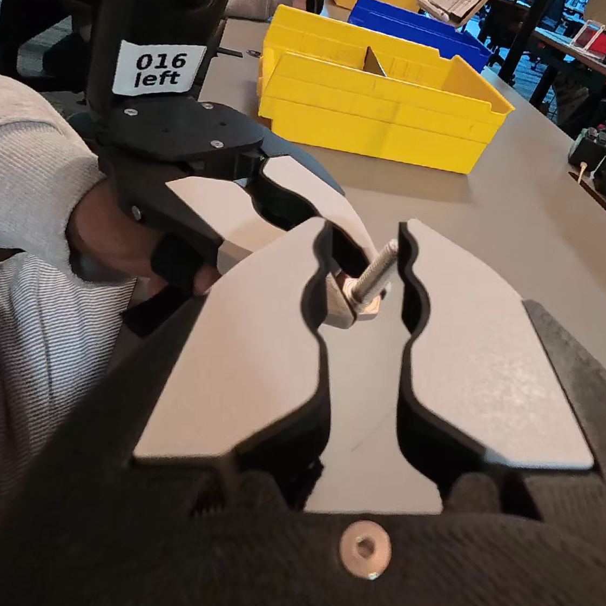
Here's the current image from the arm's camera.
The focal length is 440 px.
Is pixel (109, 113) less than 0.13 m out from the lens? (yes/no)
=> No
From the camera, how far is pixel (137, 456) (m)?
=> Looks like 0.071 m.
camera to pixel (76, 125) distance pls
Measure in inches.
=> Close to 11.3 in.
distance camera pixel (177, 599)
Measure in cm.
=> Looks like 5.3 cm.
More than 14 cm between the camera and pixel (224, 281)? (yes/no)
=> No
